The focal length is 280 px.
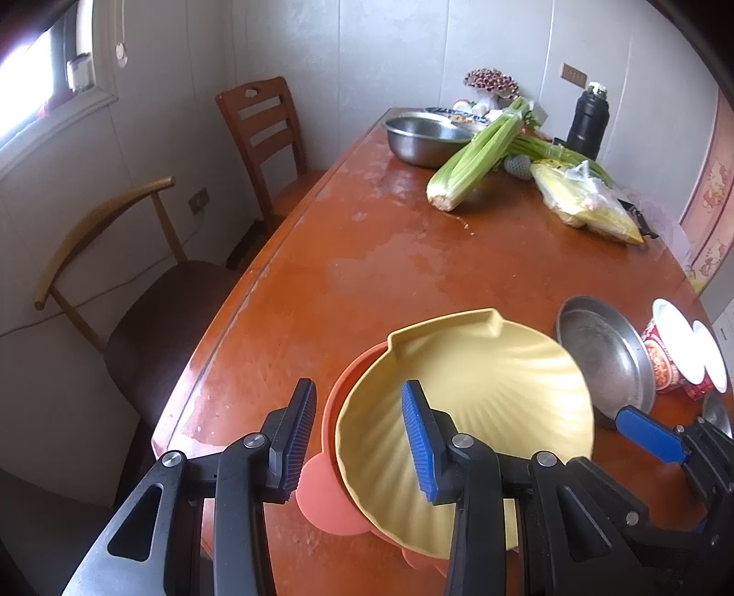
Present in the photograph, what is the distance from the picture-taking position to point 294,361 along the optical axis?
201 mm

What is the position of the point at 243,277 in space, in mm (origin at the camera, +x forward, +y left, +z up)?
(256, 115, 36)

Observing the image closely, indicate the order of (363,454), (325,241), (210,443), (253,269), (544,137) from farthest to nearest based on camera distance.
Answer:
(544,137)
(325,241)
(253,269)
(210,443)
(363,454)

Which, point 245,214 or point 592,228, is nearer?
point 592,228

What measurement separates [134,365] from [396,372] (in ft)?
2.140

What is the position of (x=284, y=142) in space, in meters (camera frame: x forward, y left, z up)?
(0.950, 0.311, 0.685)

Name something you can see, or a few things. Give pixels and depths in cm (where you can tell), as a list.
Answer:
- black flask [590,124]
- yellow shell-shaped plate [482,394]: 15.8 cm
- steel bowl [426,137]: 36.8 cm
- bagged yellow vegetable [592,206]: 29.5 cm
- orange plate [320,499]: 12.9 cm

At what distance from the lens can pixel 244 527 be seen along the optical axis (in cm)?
4.4

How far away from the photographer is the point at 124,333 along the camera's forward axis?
553 mm

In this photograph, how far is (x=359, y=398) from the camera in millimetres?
146

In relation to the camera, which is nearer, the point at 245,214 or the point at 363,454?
the point at 363,454

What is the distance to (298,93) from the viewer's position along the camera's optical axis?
0.888m

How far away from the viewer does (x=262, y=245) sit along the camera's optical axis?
4.441 ft

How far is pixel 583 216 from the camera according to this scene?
1.026 feet

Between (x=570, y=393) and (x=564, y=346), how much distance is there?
0.090 m

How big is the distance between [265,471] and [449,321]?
137mm

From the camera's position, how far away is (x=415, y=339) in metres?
0.170

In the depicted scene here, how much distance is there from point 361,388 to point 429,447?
0.073m
